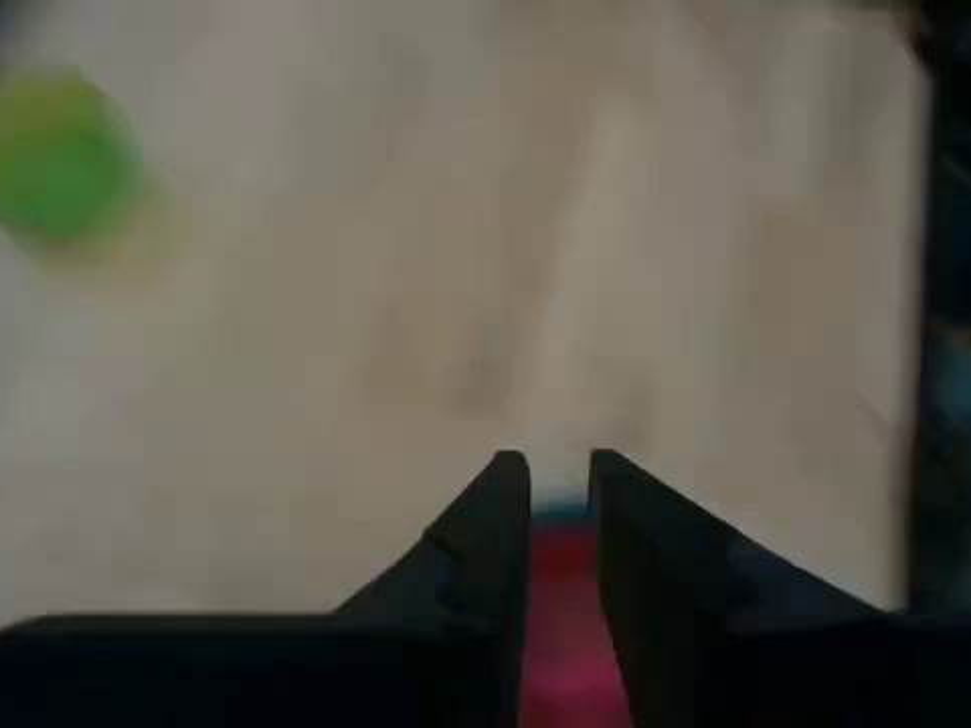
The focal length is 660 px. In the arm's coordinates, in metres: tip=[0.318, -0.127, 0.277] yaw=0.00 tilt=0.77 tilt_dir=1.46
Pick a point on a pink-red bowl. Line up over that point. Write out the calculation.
Pink-red bowl: at (561, 589)
Spot straight below the gripper: (473, 609)
Error right in the picture ~ 0.049 m
Error up in the picture ~ 0.011 m
Picture right, in the arm's axes = (cos(yaw), sin(yaw)) = (cos(0.00), sin(0.00)) = (1.000, 0.000)
Picture up, in the arm's axes = (-sin(yaw), cos(yaw)) = (0.000, 1.000)
Move = error right * picture right + error up * picture up = 0.049 * (1.000, 0.000) + 0.011 * (0.000, 1.000) = (0.049, 0.011) m
New position = tip + move = (0.318, -0.127) + (0.049, 0.011) = (0.367, -0.116) m
Length of the move = sqrt(0.049**2 + 0.011**2) = 0.050 m
Lined up before the move (within 0.02 m)? 0.050 >= 0.02, so no
